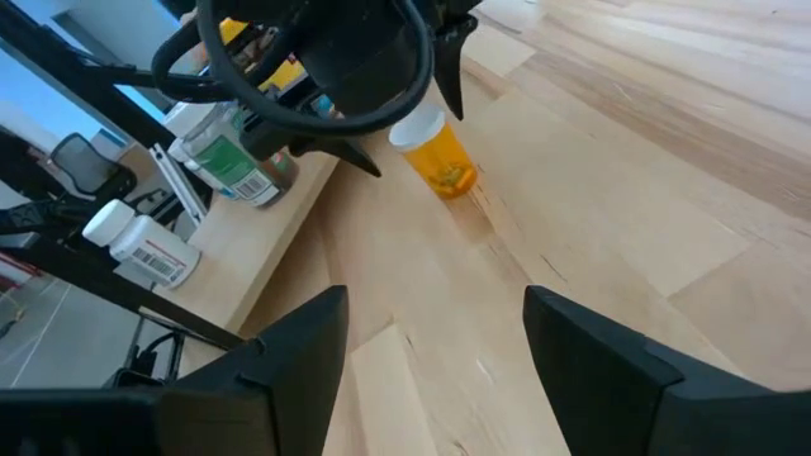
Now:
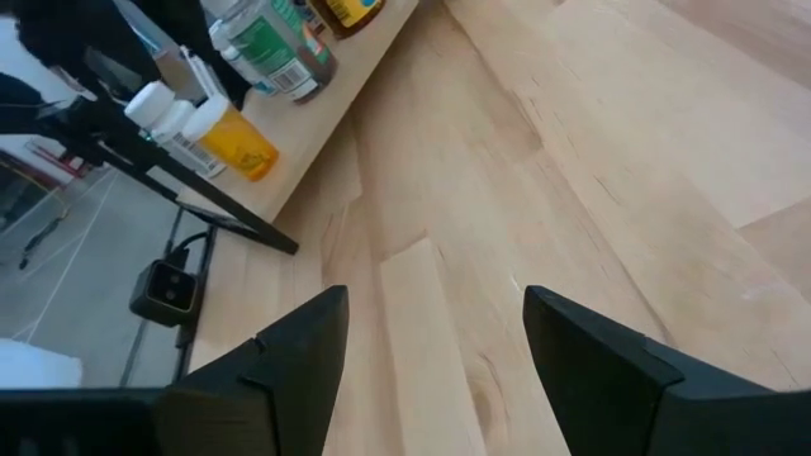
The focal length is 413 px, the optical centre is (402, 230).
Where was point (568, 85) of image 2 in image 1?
[509, 172]
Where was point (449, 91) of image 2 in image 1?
[405, 181]
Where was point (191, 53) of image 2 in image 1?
[159, 155]
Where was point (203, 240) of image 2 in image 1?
[172, 341]
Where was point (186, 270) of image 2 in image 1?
[154, 376]
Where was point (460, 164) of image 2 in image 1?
[420, 250]
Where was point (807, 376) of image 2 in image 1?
hidden
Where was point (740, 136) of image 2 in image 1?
[656, 212]
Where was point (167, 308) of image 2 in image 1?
hidden
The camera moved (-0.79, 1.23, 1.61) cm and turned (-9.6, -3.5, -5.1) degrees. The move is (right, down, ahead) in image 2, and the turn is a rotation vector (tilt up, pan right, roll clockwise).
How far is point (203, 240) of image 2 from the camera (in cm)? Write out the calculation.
Same point in image 1: (172, 341)
Lens distortion: small
Without the rotation = (172, 341) rotated by (9.6, 3.5, 5.1) degrees = (204, 249)
Shift in y = 249 − 240 = 9 px, too small to triangulate
Estimated depth ≈ 45.2 cm
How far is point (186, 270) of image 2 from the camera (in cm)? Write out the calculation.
Same point in image 1: (154, 376)
Lens distortion: small
Without the rotation = (154, 376) rotated by (9.6, 3.5, 5.1) degrees = (188, 279)
Shift in y = 279 − 270 = 9 px, too small to triangulate
Estimated depth ≈ 40.7 cm
